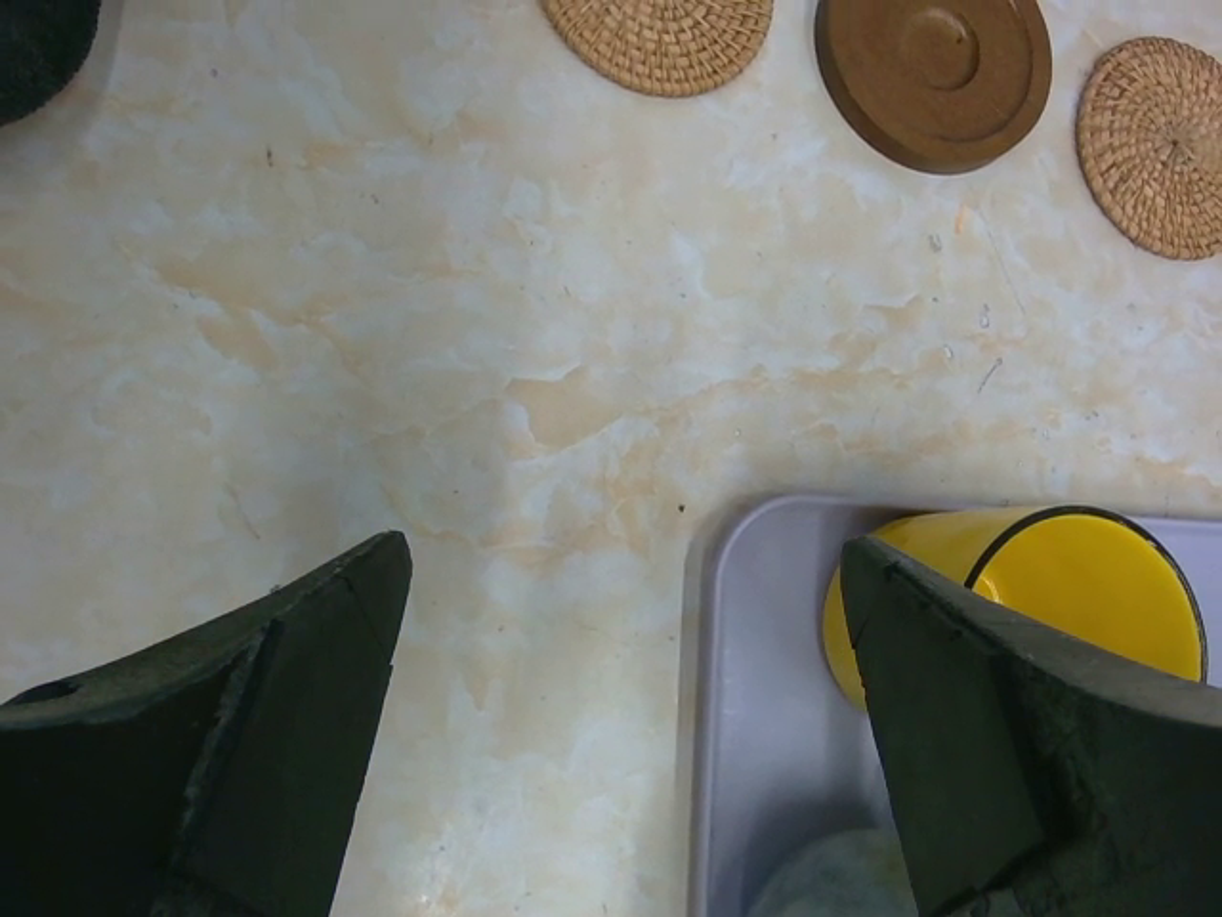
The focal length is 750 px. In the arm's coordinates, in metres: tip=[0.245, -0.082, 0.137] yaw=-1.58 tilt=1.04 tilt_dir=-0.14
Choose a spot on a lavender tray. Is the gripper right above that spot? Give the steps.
Lavender tray: pixel (755, 726)
Going straight down, the gripper lands at: (553, 564)
Error right in the picture ~ 0.077 m
Error up in the picture ~ -0.060 m
Picture right, in the arm's axes = (cos(yaw), sin(yaw)) = (cos(-1.58), sin(-1.58)) = (-0.009, -1.000)
Picture up, in the arm's axes = (-sin(yaw), cos(yaw)) = (1.000, -0.009)
Move = error right * picture right + error up * picture up = 0.077 * (-0.009, -1.000) + (-0.060) * (1.000, -0.009) = (-0.061, -0.076) m
New position = tip + move = (0.245, -0.082) + (-0.061, -0.076) = (0.184, -0.158) m
Length of the move = sqrt((-0.061)**2 + (-0.076)**2) = 0.097 m
Lined up (within 0.02 m)? 0.097 >= 0.02, so no
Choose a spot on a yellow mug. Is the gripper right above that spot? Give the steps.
Yellow mug: pixel (1070, 593)
Going straight down, the gripper lands at: (553, 564)
Error right in the picture ~ 0.176 m
Error up in the picture ~ -0.011 m
Picture right, in the arm's axes = (cos(yaw), sin(yaw)) = (cos(-1.58), sin(-1.58)) = (-0.009, -1.000)
Picture up, in the arm's axes = (-sin(yaw), cos(yaw)) = (1.000, -0.009)
Move = error right * picture right + error up * picture up = 0.176 * (-0.009, -1.000) + (-0.011) * (1.000, -0.009) = (-0.013, -0.176) m
New position = tip + move = (0.245, -0.082) + (-0.013, -0.176) = (0.232, -0.258) m
Length of the move = sqrt((-0.013)**2 + (-0.176)**2) = 0.176 m
Lined up (within 0.02 m)? 0.176 >= 0.02, so no
